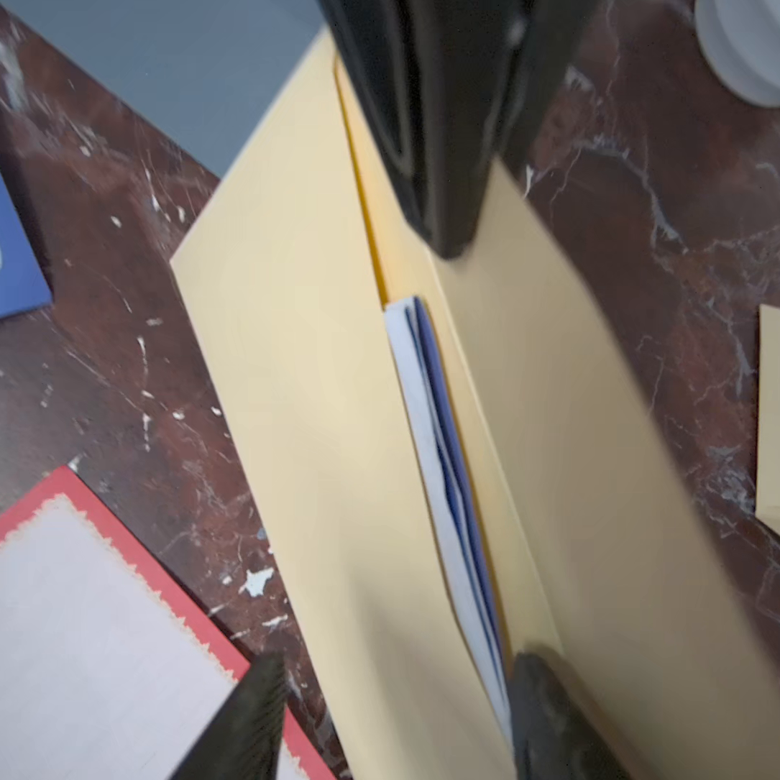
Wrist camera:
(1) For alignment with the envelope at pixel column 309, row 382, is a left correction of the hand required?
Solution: Yes
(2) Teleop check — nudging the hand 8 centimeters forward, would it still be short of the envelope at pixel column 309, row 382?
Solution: No
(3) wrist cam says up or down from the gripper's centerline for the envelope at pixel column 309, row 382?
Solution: Up
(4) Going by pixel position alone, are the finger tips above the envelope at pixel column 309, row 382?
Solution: No
